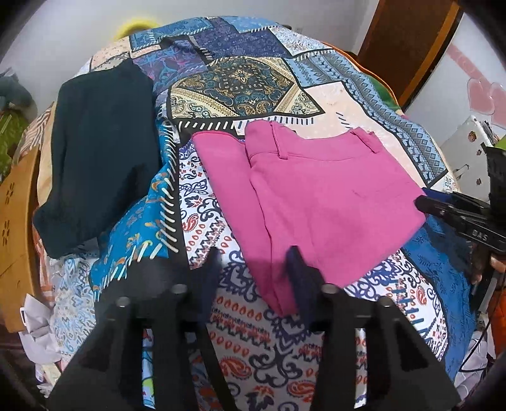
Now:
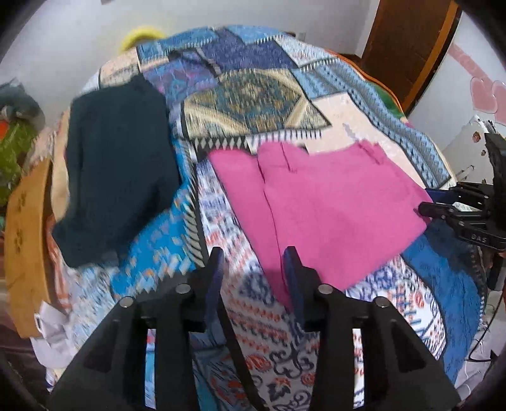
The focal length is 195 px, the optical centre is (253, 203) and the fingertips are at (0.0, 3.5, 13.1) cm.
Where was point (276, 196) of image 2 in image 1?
[264, 182]
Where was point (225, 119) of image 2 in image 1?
[212, 104]
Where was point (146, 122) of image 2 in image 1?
[131, 106]
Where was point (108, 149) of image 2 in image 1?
[93, 134]
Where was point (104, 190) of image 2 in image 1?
[86, 176]
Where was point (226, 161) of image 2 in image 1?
[211, 144]
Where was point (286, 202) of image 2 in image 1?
[274, 189]
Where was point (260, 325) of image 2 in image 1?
[238, 323]
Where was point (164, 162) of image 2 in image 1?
[146, 145]
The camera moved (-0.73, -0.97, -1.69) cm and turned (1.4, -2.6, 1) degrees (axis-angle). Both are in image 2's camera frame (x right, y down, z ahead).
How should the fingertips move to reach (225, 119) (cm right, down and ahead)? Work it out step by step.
Match in image 1: (212, 104)
Lens distortion: too large to triangulate
Estimated depth ≈ 25.9 cm
Right of the camera ≈ -4.0 cm
Down from the camera ≈ -12.0 cm
Offset = (right, down, depth) − fingertips = (-4.0, -12.0, 25.9) − (0.0, 3.5, 13.1) = (-4.0, -15.5, 12.8) cm
Between the fingers? no
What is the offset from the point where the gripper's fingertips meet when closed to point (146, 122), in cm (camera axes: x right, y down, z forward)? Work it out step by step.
Match in image 1: (131, 106)
Lens distortion: too large to triangulate
Estimated depth ≈ 23.3 cm
Right of the camera ≈ -15.4 cm
Down from the camera ≈ -11.7 cm
Offset = (right, down, depth) − fingertips = (-15.4, -11.7, 23.3) − (0.0, 3.5, 13.1) = (-15.4, -15.2, 10.2) cm
Between the fingers? no
